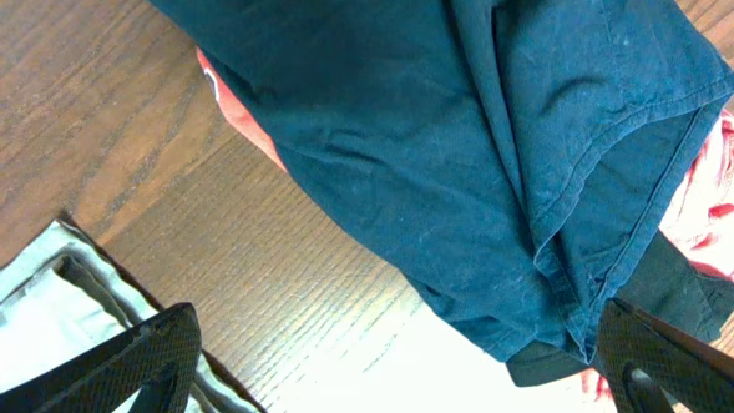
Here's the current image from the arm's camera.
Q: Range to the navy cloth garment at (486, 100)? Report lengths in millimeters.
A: 214
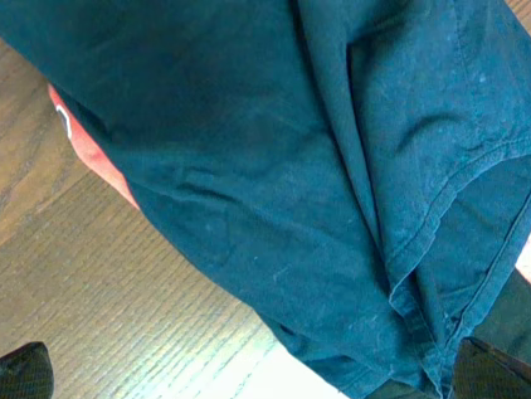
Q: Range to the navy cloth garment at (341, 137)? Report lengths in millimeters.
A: 214
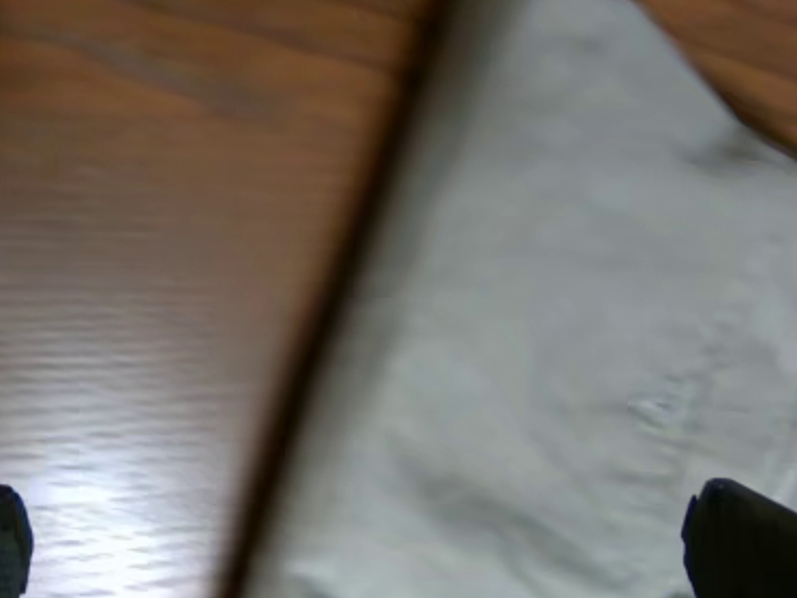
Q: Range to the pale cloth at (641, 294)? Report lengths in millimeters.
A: 257
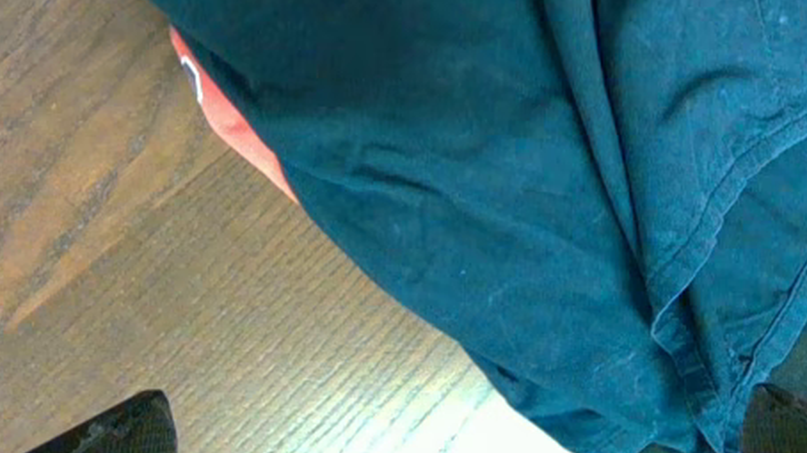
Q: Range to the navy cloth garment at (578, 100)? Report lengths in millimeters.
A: 216
